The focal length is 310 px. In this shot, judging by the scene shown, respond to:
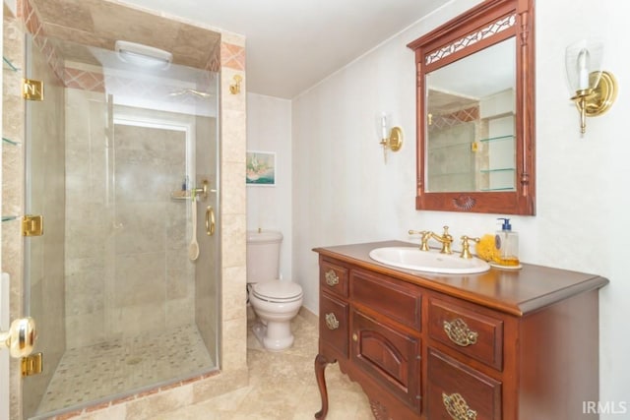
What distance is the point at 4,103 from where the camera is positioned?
4.80ft

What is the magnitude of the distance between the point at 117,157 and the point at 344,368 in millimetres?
2066

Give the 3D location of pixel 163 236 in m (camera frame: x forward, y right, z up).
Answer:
(2.38, -1.16, -0.20)

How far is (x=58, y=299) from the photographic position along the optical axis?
1993 mm

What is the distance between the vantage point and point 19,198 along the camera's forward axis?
150 centimetres

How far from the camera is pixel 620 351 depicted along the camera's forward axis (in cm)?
108

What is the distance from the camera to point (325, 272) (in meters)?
1.58

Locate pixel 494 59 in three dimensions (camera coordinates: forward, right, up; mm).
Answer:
(1434, 833, 699)

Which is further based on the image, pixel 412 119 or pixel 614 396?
pixel 412 119

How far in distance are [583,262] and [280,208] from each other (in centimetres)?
247

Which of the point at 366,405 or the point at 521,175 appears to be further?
the point at 366,405

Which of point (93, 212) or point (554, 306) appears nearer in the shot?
point (554, 306)

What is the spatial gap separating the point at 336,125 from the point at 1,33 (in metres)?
2.19

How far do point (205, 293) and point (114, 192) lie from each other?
0.98 m

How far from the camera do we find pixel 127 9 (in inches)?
66.5

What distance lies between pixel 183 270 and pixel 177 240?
24cm

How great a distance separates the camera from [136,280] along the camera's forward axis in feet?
7.61

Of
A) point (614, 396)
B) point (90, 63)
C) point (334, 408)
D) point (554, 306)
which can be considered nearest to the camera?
point (554, 306)

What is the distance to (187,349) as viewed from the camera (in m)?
2.18

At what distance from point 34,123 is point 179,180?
0.91 metres

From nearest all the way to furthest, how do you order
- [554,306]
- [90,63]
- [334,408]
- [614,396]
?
[554,306] → [614,396] → [334,408] → [90,63]

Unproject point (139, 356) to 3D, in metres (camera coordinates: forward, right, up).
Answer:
(2.09, -1.19, -0.99)

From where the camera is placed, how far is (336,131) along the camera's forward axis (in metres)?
2.54
